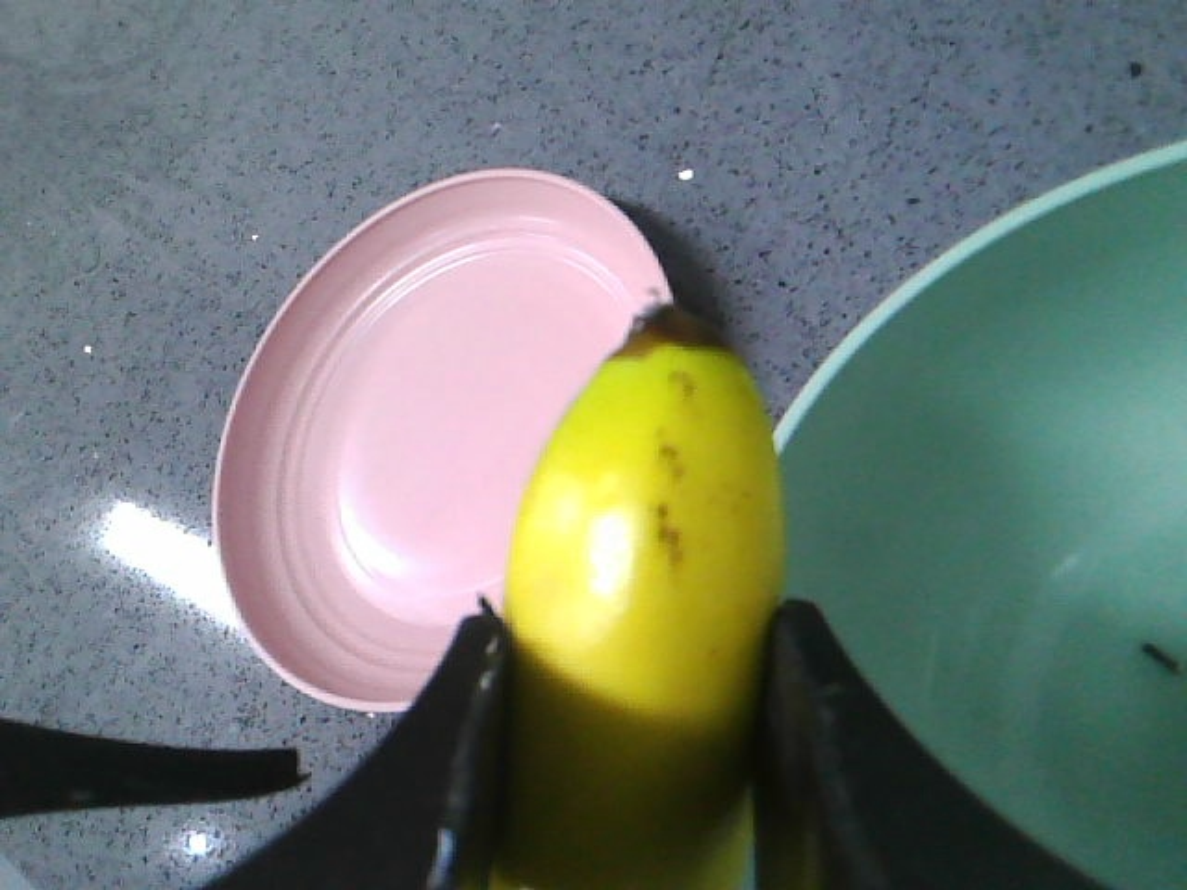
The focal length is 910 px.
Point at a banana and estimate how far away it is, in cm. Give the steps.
Location: (644, 566)
Edges: (505, 594), (774, 604)
Apparent size = √((774 − 505)² + (604 − 594)²) = 269 px
Actual size ≈ 2.9 cm
Distance = focal length × actual size / apparent size = 910 × 2.9 / 269 = 9.8 cm
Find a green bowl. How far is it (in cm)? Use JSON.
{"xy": [983, 449], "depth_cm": 20.5}
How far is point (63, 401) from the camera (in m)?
0.47
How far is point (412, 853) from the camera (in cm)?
6.6
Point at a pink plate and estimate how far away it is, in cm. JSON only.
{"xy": [410, 381], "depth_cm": 36.1}
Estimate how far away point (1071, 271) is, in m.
0.18
